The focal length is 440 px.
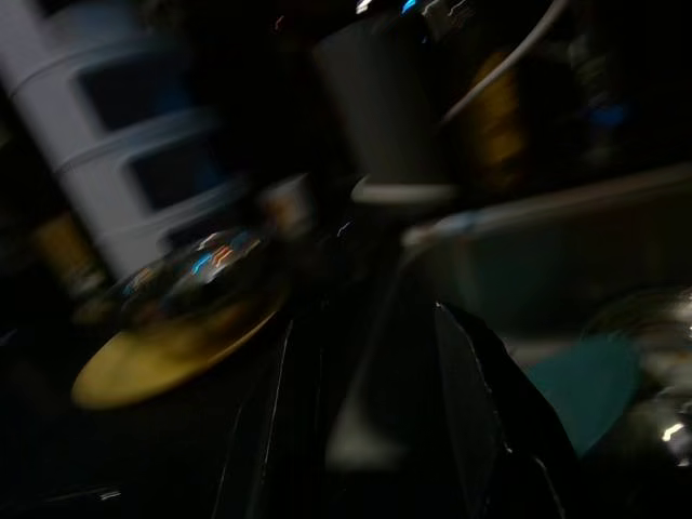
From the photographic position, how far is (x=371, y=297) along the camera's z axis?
1.425 feet

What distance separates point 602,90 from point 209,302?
447 mm

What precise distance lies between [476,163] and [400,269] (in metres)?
0.172

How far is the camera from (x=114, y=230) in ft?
1.751

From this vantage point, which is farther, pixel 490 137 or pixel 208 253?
pixel 490 137

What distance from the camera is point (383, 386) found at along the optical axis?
1.159 ft

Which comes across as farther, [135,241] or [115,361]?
[135,241]

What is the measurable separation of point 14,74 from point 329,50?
362mm

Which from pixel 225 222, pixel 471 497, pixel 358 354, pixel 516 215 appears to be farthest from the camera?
pixel 225 222

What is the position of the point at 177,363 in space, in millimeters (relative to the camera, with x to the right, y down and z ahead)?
(-145, 101, 359)

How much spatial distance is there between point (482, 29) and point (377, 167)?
18.8 centimetres

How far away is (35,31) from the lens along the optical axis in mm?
471

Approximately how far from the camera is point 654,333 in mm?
401

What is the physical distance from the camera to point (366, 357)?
367 millimetres

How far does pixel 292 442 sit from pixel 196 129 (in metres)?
0.558

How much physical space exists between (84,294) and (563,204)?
82.6 cm

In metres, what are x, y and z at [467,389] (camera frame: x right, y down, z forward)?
(0.022, 0.027, 0.079)

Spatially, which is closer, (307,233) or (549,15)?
(549,15)

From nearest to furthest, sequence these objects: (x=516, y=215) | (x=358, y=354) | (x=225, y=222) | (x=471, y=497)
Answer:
(x=471, y=497) < (x=358, y=354) < (x=516, y=215) < (x=225, y=222)

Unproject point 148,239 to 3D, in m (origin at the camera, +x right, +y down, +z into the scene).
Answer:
(-0.255, -0.007, 0.540)

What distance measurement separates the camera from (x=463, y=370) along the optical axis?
83 millimetres

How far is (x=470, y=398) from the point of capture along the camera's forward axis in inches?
3.02

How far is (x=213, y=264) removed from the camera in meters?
0.374
